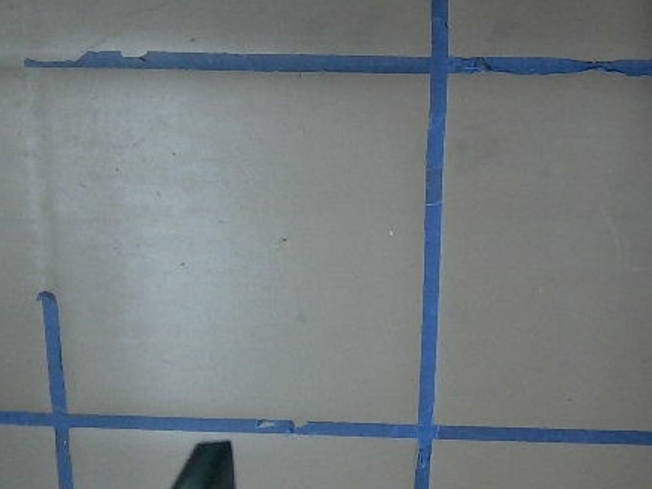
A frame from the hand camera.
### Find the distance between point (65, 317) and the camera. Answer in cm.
47.8 cm

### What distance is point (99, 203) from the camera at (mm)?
454 mm

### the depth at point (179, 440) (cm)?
49.3 cm

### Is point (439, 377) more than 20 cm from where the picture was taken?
yes

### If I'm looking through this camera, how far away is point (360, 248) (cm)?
44.3 cm

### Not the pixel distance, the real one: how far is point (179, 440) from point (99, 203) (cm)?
16.9 cm

